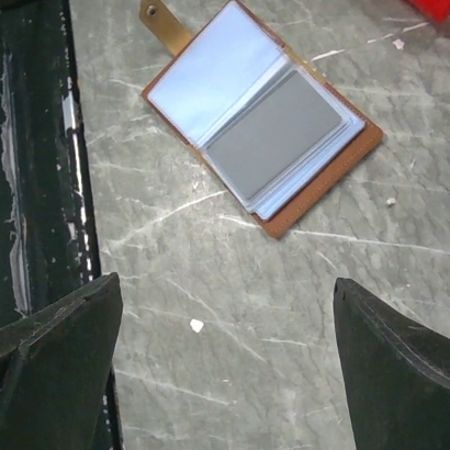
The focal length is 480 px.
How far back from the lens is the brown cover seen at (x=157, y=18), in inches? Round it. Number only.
14
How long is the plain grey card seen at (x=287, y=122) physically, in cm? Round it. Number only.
9
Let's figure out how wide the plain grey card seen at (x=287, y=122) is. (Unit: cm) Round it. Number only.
5
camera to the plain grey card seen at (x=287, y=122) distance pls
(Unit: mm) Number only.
333
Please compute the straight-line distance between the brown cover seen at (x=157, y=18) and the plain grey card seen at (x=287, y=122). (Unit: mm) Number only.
132
